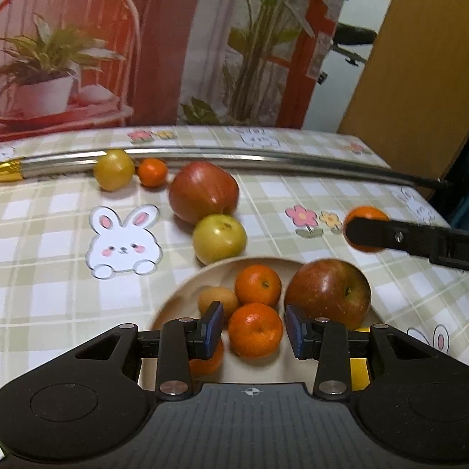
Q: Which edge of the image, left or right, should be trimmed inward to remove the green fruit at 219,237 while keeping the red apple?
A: Left.
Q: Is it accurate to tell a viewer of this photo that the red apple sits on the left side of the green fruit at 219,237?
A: No.
